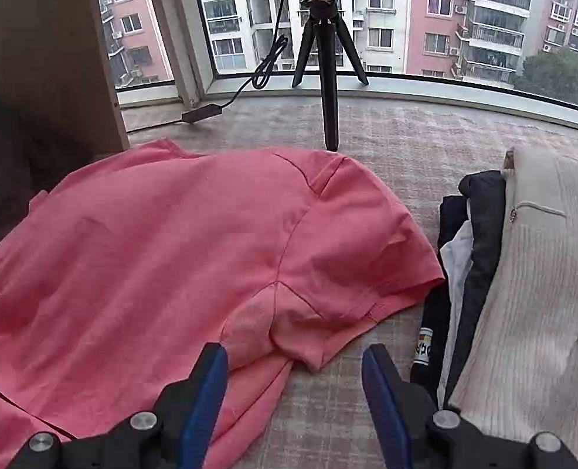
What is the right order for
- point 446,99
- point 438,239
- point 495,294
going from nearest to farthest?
point 495,294 → point 438,239 → point 446,99

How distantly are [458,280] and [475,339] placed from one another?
7.0 cm

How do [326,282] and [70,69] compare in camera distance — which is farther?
[70,69]

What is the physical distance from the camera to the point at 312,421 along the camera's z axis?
249 mm

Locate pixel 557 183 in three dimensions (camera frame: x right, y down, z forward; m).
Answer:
(0.234, -0.049, 0.251)

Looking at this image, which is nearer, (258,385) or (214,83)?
(258,385)

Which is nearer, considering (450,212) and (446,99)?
(450,212)

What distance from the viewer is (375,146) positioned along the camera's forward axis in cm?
46.8

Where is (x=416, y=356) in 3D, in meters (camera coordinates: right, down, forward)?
(0.103, 0.097, 0.266)

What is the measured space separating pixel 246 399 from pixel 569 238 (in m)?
0.28

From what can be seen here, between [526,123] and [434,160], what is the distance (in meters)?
0.23

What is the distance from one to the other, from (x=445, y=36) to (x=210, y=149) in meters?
0.44

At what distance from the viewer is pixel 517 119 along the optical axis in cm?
49.4

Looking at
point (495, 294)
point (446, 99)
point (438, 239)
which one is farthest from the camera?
point (446, 99)

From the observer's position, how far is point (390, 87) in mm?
550

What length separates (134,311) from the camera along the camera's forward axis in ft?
0.91

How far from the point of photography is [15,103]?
1.581 feet

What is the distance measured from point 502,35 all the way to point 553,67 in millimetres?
127

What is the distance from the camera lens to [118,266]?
0.30 m

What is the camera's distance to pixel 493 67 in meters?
0.53

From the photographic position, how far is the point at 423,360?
0.26m

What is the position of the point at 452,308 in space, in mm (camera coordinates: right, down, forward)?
(131, 58, 264)

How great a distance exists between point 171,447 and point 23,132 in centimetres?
59.2
